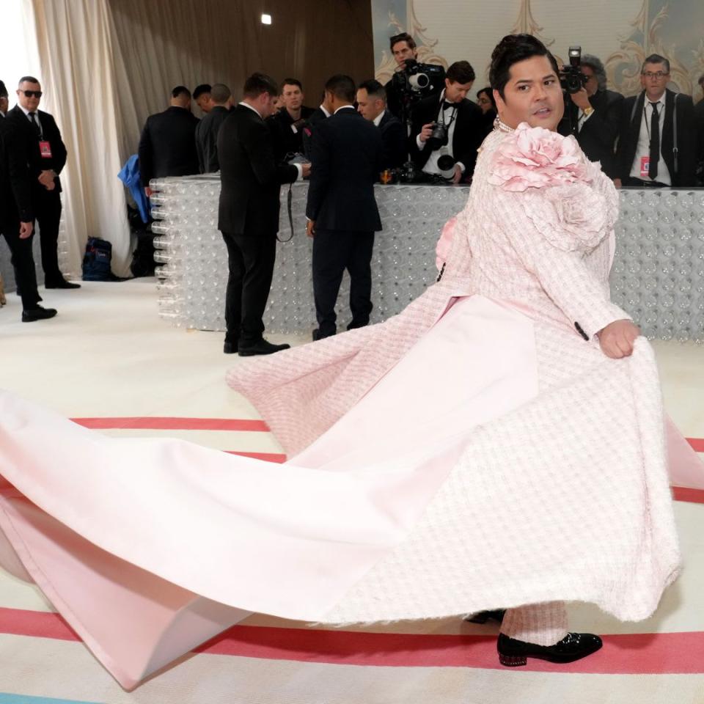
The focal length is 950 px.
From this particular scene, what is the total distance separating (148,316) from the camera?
21.2 ft

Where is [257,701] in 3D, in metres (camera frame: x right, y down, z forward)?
(-0.21, 0.76, 2.06)

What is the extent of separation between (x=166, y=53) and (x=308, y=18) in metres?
3.07

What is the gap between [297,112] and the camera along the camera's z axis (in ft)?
22.3

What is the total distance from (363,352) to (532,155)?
2.10 feet

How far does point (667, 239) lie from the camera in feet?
16.1

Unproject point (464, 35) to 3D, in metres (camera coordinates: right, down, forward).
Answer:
(0.87, -2.44, 7.33)

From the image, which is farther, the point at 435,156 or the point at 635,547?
the point at 435,156

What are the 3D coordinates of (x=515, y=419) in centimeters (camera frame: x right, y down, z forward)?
(31, 13, 180)

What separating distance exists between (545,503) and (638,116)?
14.6 ft

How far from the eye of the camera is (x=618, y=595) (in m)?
1.58

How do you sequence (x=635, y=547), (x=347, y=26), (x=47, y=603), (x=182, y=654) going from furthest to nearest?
(x=347, y=26) > (x=47, y=603) > (x=182, y=654) > (x=635, y=547)

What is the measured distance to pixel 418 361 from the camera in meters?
2.08

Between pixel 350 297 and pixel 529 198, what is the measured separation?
3.33 meters

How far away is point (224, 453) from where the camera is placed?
176 centimetres

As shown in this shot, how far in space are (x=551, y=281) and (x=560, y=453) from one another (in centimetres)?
39

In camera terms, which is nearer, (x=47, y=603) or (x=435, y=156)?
(x=47, y=603)

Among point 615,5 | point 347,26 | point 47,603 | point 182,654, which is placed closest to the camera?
point 182,654

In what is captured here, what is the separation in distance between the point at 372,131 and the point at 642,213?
4.80 feet

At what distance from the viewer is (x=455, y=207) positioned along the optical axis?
520 cm

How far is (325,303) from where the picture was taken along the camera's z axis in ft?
16.9

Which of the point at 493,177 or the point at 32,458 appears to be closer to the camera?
the point at 32,458

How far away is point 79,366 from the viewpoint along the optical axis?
509 cm
